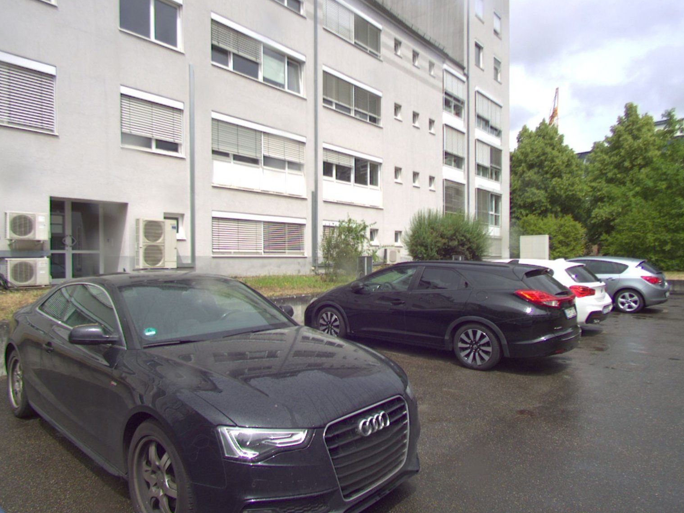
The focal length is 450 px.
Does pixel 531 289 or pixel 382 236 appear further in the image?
pixel 382 236

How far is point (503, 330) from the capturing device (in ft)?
19.0

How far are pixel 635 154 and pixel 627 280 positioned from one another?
103 ft

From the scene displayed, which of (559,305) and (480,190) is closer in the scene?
(559,305)

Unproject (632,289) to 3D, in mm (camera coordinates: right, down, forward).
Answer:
(7799, 863, 12484)

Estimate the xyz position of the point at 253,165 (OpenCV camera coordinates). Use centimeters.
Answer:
(-306, -304, 1541)

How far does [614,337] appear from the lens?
28.3 ft

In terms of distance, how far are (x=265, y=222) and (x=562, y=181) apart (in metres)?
31.3

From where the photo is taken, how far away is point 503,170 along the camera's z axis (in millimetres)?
32926

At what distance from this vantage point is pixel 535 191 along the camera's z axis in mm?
39128

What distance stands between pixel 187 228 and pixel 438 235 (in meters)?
8.91

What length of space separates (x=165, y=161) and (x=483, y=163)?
74.7 feet

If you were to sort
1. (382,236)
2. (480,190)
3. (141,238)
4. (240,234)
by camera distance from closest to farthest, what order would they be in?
(141,238) → (240,234) → (382,236) → (480,190)

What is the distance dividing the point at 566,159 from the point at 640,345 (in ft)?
106

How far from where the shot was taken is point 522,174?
136 ft

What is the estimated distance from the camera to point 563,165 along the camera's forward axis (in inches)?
1566

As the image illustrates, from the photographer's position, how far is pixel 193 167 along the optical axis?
13382mm

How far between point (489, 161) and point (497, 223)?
14.5 feet

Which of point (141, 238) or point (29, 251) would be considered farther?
point (141, 238)

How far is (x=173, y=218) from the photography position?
42.9ft

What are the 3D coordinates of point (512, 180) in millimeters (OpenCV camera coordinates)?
(15255, -6626, 41257)

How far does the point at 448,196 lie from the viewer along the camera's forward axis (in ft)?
87.4

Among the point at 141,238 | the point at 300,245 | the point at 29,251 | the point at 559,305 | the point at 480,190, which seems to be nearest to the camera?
the point at 559,305
